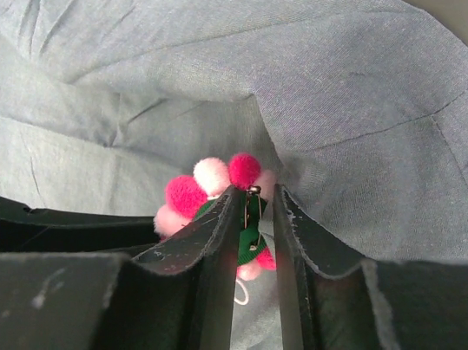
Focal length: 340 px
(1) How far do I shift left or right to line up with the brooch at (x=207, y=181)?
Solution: Looks like 2.1 centimeters to the left.
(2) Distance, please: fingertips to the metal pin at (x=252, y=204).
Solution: Around 0.7 centimeters to the metal pin at (x=252, y=204).
